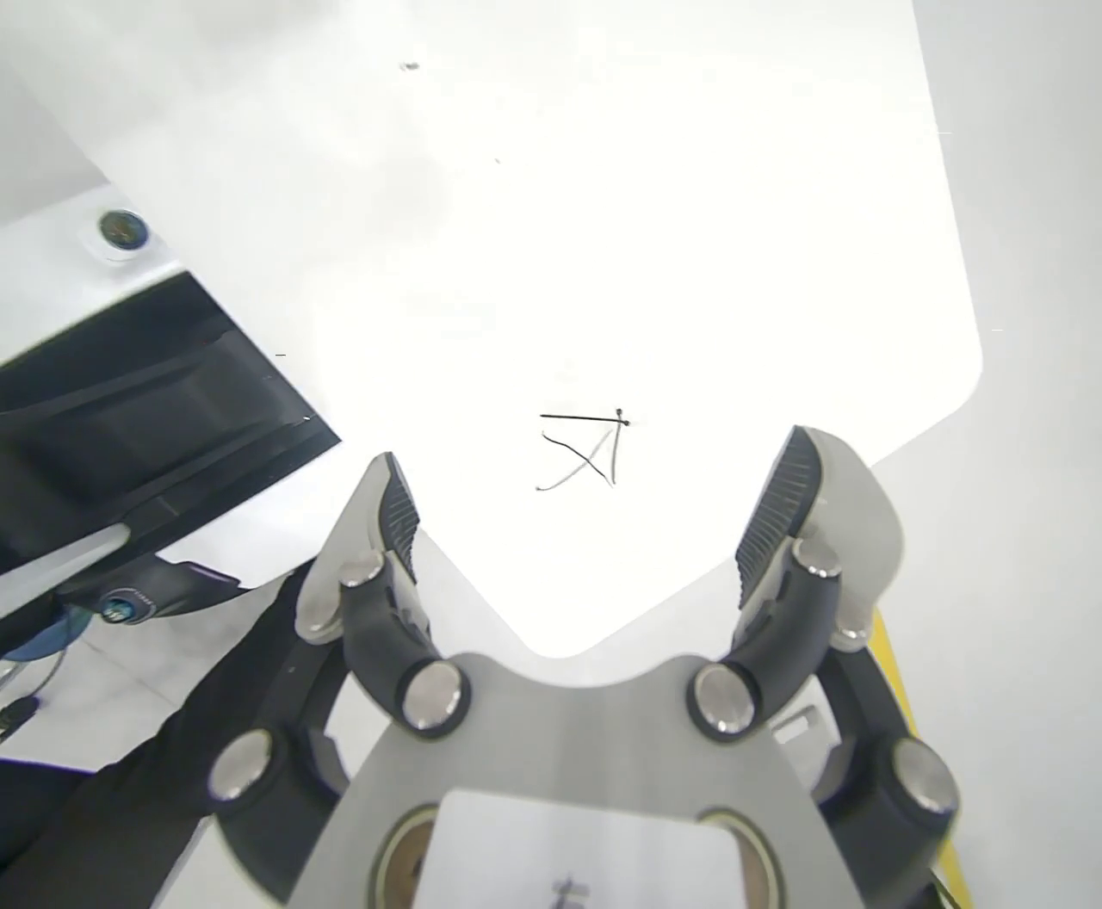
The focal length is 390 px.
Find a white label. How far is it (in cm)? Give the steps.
Location: (495, 850)
Edge pixels: (429, 849), (737, 849)
Size in pixels = 737 - 429 = 308 px
Physical size ~ 3.6 cm
Depth = focal length * physical size / size in pixels = 390 * 3.6 / 308 = 4.6 cm
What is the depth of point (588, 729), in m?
0.055
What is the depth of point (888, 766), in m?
0.061
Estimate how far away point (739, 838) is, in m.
0.047
